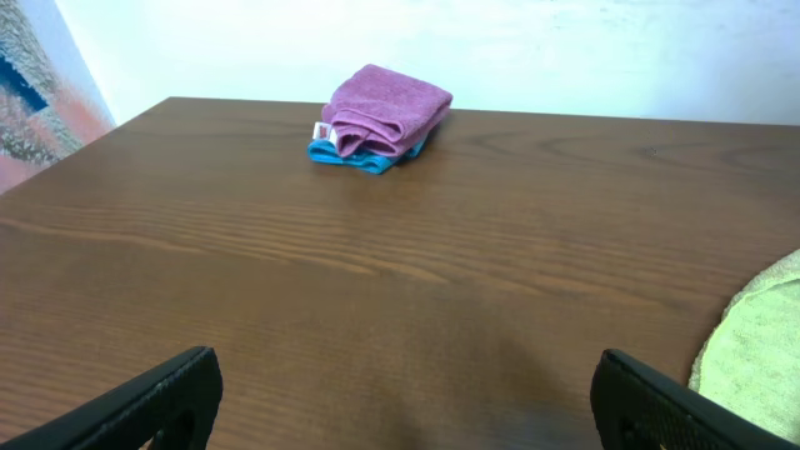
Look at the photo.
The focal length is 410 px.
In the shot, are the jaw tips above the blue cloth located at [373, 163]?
No.
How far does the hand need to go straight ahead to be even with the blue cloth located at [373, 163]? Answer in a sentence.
That'd be 37.6 cm.
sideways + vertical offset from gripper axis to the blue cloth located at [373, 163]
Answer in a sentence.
Move 3.4 cm to the left and 6.7 cm down.
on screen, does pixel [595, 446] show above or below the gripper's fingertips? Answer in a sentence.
Pixel [595, 446] appears below the gripper's fingertips in the picture.
